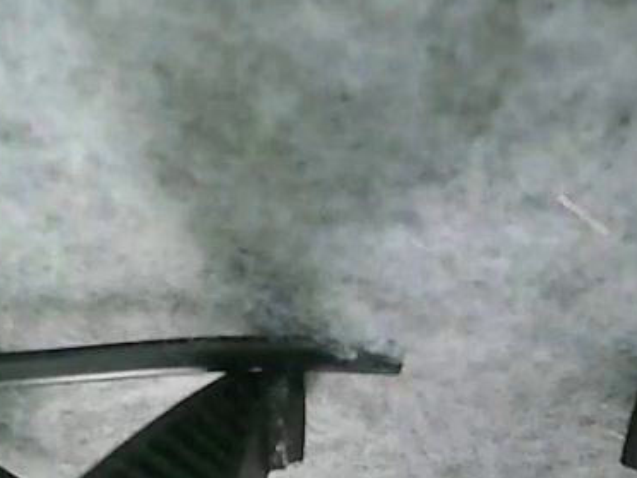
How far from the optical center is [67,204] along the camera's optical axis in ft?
0.339

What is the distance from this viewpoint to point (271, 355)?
120 millimetres

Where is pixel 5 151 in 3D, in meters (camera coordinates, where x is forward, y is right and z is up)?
(0.098, -0.038, 0.011)

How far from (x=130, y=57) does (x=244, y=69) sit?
0.041 feet

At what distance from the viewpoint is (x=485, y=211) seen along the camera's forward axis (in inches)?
3.88

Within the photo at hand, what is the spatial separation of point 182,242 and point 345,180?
0.025 meters

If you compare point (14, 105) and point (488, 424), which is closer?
point (14, 105)

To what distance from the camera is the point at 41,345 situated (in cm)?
12.2

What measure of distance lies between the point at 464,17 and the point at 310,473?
0.093 meters

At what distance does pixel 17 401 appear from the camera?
0.136m

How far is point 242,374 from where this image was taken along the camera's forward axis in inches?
4.74

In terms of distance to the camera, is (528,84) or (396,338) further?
(396,338)

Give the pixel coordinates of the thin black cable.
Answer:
(67, 365)

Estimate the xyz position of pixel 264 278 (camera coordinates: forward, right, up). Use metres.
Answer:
(0.110, -0.008, -0.006)

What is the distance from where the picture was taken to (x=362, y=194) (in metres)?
0.099

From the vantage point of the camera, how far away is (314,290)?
11.1 cm

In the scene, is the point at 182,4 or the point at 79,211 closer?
the point at 182,4

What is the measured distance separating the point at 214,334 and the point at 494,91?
0.058 m
